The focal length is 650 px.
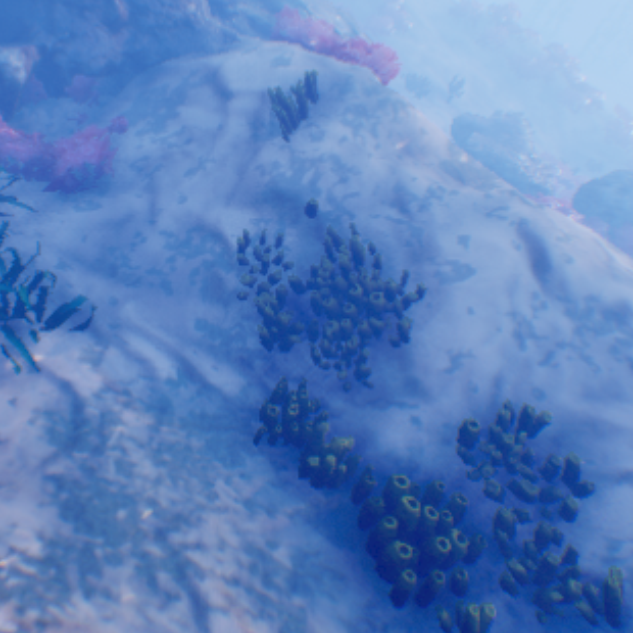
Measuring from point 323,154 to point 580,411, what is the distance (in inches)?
190

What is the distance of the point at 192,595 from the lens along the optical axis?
592 cm

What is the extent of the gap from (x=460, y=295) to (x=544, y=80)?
2461 cm

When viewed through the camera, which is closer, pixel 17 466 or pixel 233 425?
pixel 17 466

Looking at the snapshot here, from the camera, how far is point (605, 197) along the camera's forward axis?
18.2 m

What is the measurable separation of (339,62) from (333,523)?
24.8 ft

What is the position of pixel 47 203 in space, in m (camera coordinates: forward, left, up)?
(9.91, 4.35, 1.83)

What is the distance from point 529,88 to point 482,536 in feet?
87.3

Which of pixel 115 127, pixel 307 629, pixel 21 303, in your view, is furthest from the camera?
pixel 115 127

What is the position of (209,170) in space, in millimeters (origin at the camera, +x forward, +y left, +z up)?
(10127, 1743, 2364)

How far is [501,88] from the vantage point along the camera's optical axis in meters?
28.6

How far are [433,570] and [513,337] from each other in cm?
333

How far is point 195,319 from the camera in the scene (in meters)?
9.15

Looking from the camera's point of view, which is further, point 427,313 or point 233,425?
point 427,313

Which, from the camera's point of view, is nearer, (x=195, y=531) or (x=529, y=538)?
(x=195, y=531)

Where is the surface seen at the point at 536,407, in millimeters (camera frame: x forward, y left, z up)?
(8424, -2518, -987)

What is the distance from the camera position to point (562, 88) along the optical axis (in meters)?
30.2

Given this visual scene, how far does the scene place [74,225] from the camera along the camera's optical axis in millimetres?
9585

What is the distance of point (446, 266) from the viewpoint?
9.41 metres

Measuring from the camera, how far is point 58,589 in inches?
215

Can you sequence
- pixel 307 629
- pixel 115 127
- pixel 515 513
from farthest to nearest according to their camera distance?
pixel 115 127, pixel 515 513, pixel 307 629

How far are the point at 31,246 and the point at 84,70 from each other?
4.02 metres

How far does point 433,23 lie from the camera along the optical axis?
29582 millimetres
